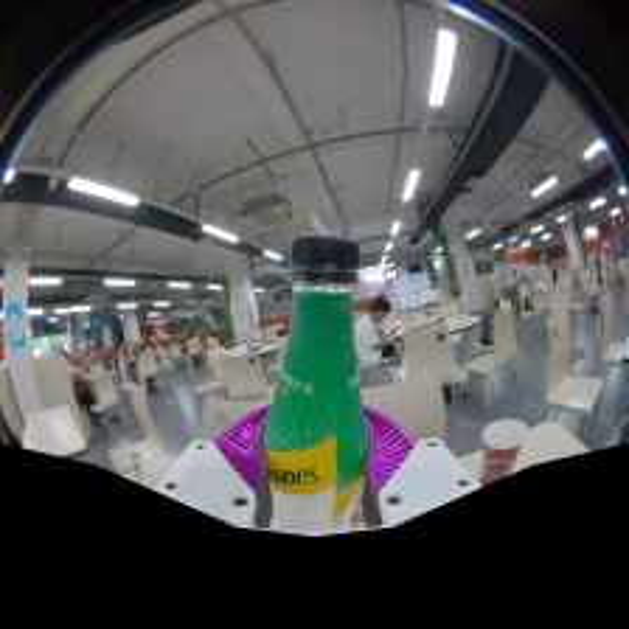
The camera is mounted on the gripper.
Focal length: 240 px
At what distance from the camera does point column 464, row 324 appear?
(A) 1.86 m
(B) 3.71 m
A

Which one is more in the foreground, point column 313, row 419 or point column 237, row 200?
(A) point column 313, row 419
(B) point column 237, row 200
A

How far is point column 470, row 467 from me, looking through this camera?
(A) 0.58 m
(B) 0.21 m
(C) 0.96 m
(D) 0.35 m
D

